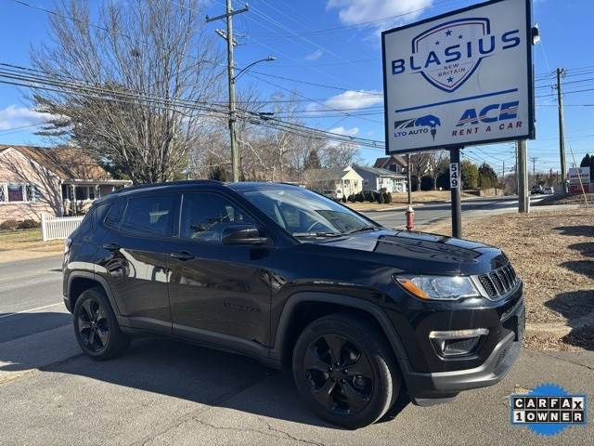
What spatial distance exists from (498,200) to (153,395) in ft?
189

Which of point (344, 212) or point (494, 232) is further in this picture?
point (494, 232)

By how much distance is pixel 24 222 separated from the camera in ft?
114

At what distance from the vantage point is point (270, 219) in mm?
4070

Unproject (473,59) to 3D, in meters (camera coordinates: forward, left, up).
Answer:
(8.86, -3.15, 2.91)

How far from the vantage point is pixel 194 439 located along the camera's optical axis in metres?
3.47

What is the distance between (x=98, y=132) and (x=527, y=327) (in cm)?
2720

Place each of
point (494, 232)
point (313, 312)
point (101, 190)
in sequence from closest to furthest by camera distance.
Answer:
point (313, 312)
point (494, 232)
point (101, 190)

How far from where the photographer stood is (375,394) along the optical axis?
3385 millimetres

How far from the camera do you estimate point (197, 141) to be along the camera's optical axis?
3075cm

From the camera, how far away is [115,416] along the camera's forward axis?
3881mm

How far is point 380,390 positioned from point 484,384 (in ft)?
2.24

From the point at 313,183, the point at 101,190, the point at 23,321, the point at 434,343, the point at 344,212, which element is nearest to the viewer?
the point at 434,343

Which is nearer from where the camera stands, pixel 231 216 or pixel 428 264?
pixel 428 264

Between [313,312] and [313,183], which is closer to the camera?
[313,312]

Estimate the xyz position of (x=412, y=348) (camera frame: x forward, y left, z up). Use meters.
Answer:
(3.23, -0.75, -0.82)

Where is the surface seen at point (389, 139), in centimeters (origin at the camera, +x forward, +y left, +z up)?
(1034, -192, 173)

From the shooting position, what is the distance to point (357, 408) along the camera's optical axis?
3.48m

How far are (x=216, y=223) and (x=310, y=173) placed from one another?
2447 inches

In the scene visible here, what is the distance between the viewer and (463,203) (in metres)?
50.5

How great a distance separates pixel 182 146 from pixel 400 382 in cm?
2765

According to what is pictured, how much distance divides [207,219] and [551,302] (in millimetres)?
4488

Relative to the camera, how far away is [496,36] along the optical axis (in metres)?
8.53
